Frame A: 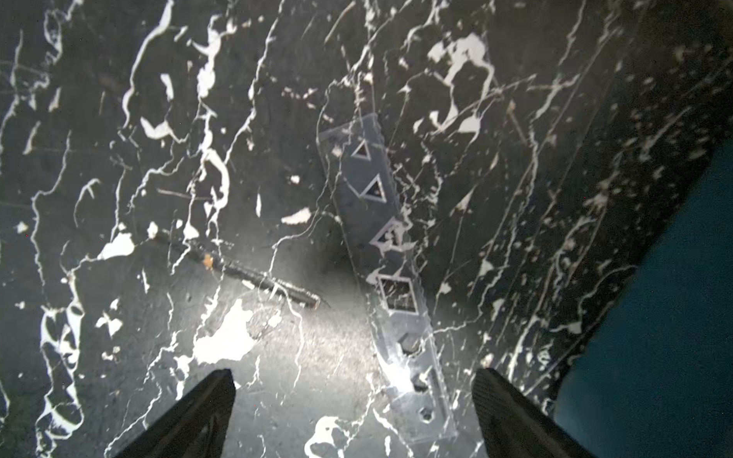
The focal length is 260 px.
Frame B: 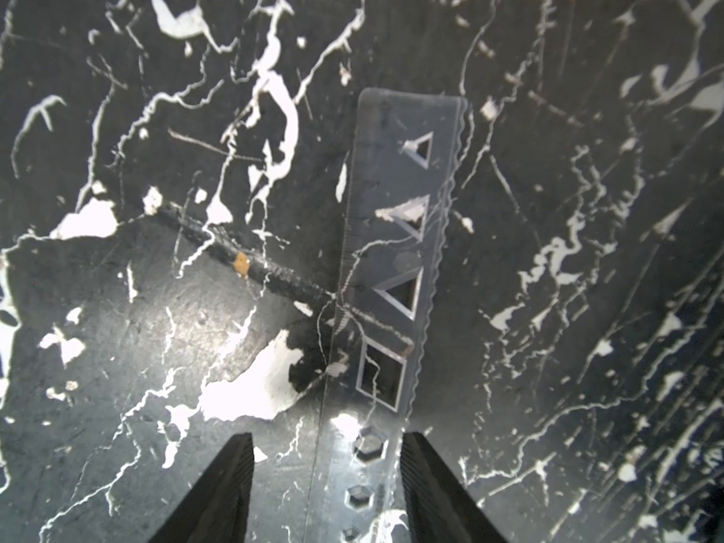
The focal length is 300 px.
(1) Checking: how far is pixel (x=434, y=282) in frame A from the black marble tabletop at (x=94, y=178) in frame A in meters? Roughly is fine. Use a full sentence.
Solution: Between pixel (x=434, y=282) in frame A and the black marble tabletop at (x=94, y=178) in frame A, the distance is 0.18 m.
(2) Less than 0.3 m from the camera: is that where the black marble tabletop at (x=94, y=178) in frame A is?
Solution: Yep.
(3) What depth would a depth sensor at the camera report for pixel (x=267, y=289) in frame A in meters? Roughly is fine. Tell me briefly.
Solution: Pixel (x=267, y=289) in frame A sits 0.14 m from the camera.
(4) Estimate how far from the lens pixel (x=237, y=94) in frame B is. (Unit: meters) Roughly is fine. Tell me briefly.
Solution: The depth of pixel (x=237, y=94) in frame B is 0.09 m.
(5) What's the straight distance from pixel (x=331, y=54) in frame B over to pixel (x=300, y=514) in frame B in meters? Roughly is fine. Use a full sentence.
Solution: The Euclidean distance from pixel (x=331, y=54) in frame B to pixel (x=300, y=514) in frame B measures 0.15 m.
